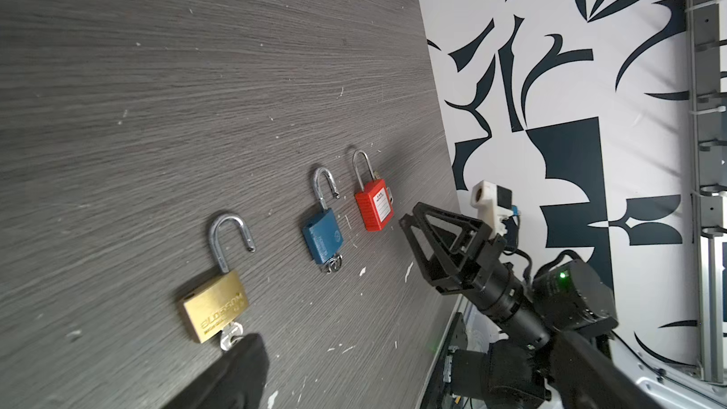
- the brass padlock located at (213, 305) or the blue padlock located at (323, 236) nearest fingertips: brass padlock
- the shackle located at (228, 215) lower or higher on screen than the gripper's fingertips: higher
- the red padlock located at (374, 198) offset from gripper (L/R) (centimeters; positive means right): -3.3
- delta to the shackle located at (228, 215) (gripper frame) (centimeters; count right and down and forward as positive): [-12.0, 2.4, 11.3]
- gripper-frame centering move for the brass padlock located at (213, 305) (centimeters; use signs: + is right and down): [-11.8, 6.0]
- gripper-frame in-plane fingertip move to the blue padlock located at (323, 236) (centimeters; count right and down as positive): [-7.3, 7.5]
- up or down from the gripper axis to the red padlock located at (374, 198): down
